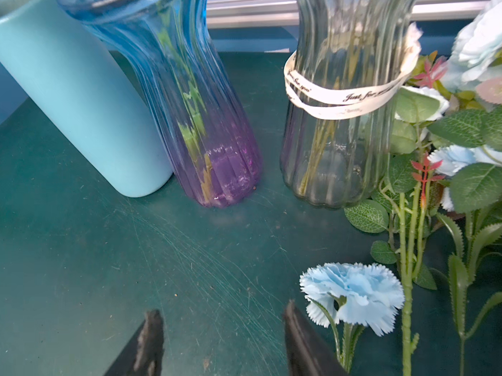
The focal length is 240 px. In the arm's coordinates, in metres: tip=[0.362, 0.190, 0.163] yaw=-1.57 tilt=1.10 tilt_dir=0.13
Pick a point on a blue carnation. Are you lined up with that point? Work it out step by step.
Blue carnation: pixel (353, 295)
Where the gripper would land, going straight down: (260, 355)
Error right in the image ≈ 0.076 m
Error up in the image ≈ 0.031 m
Image right, in the arm's axes = (cos(yaw), sin(yaw)) = (cos(-1.57), sin(-1.57)) = (0.001, -1.000)
Image up, in the arm's axes = (-sin(yaw), cos(yaw)) = (1.000, 0.001)
Move = error right × image right + error up × image up = 0.076 × (0.001, -1.000) + 0.031 × (1.000, 0.001) = (0.031, -0.076) m
Target = tip + move = (0.362, 0.190) + (0.031, -0.076) = (0.393, 0.114) m
Length of the move = √(0.031² + (-0.076)²) = 0.082 m
Lined up (within 0.02 m)? 0.082 ≥ 0.02, so no
